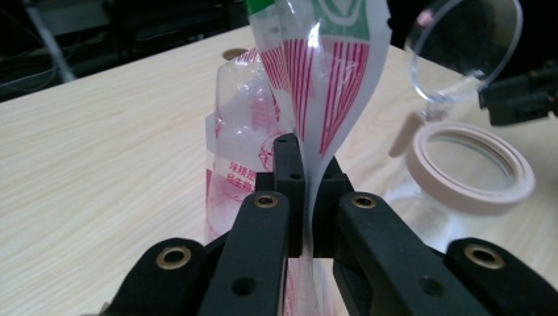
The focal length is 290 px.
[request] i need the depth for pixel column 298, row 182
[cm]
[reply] approx. 8.3 cm
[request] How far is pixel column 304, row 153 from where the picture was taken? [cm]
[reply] approx. 8.8 cm
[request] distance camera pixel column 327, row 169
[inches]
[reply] approx. 3.5 in
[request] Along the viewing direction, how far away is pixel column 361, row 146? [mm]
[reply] approx. 339 mm
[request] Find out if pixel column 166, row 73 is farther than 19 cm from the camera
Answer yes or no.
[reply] yes
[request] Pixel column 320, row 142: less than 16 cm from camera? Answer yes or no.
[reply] yes
